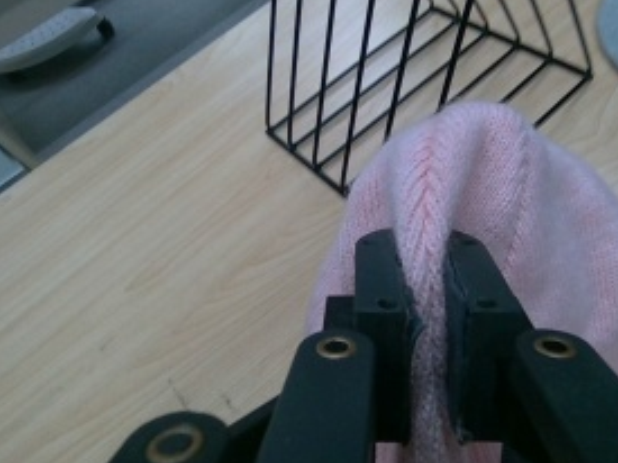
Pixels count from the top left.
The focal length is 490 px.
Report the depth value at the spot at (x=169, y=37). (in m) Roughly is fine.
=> 1.67 metres
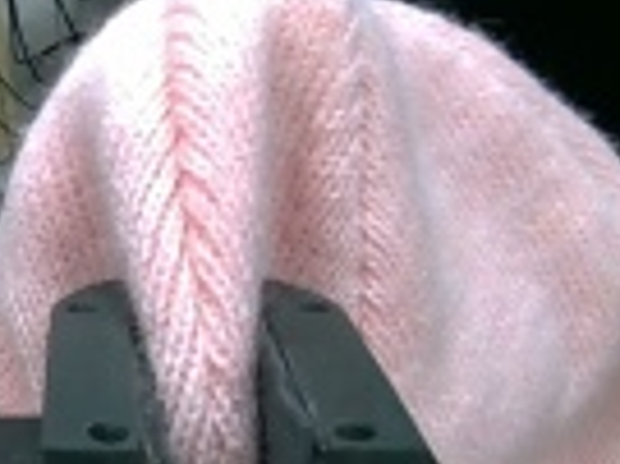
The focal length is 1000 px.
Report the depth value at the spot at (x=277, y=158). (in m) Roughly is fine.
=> 0.12 metres
